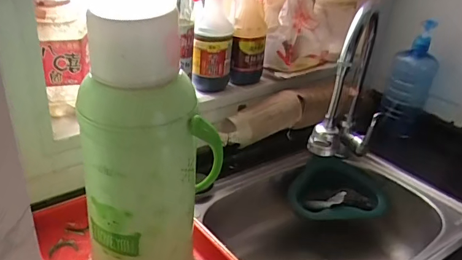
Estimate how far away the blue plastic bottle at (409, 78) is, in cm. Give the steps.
Edge pixels: (432, 18), (390, 131)
Physical size ~ 28.4 cm
Apparent size = sqrt((432 - 390)**2 + (131 - 18)**2) = 121 px
Focal length ~ 420 px
Depth = focal length * physical size / apparent size = 420 * 28.4 / 121 = 98.6 cm
